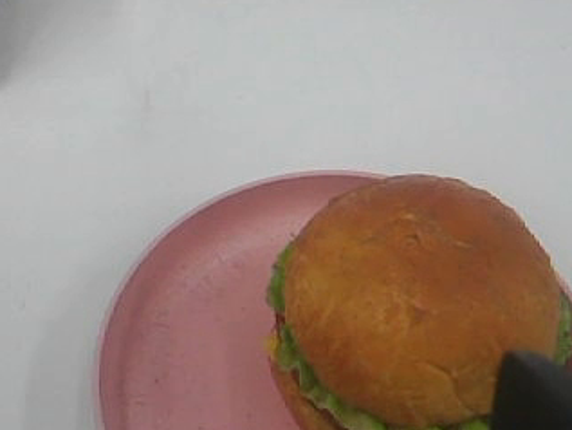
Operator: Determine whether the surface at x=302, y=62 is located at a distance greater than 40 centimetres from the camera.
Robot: Yes.
